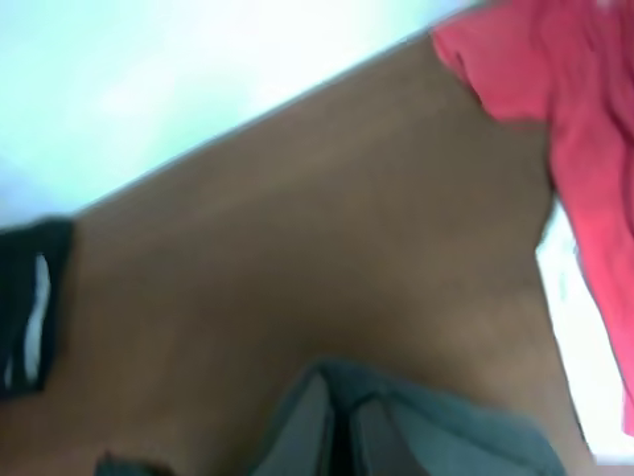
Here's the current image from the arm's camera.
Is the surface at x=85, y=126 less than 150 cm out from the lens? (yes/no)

Yes

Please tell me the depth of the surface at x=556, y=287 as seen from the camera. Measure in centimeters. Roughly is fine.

47 cm, roughly.

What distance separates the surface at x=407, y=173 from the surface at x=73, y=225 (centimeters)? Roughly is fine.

My estimate is 66 cm.

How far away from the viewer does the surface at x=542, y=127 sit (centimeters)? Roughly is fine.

The camera is 54 cm from the surface at x=542, y=127.

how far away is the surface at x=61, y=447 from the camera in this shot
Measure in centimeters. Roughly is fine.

Close to 70 cm.

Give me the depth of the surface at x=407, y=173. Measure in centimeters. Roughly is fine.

Estimated at 60 cm.

